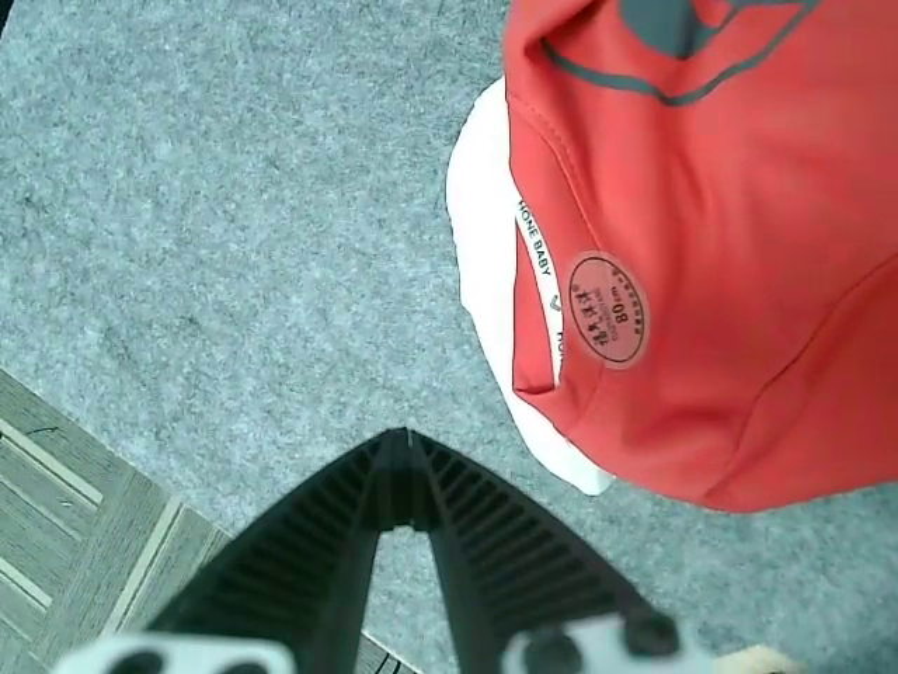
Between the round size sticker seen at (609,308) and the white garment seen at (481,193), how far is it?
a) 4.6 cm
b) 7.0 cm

b

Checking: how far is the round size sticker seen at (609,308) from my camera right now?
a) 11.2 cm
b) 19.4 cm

b

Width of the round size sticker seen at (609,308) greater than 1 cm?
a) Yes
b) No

a

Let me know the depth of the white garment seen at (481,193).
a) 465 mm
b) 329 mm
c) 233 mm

c

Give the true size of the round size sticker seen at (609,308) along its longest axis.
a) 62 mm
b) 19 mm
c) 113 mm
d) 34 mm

d

